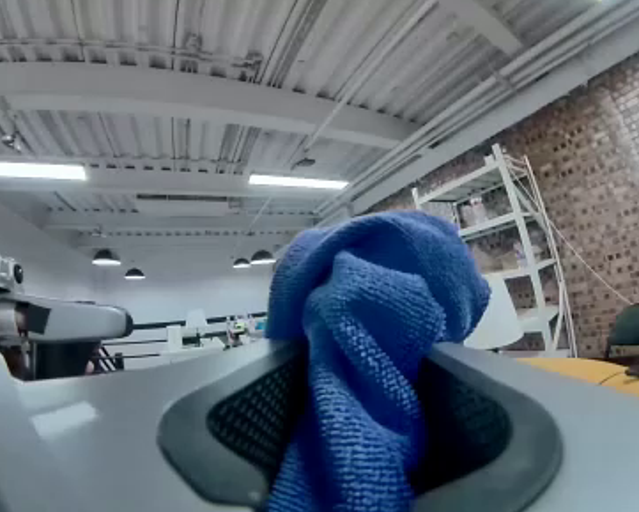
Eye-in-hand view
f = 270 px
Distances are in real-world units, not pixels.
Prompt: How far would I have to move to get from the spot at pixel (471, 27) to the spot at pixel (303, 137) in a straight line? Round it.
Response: 2.14 meters

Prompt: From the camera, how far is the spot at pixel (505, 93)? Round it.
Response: 1.71 meters

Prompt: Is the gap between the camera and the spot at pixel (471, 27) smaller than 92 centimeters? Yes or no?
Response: no

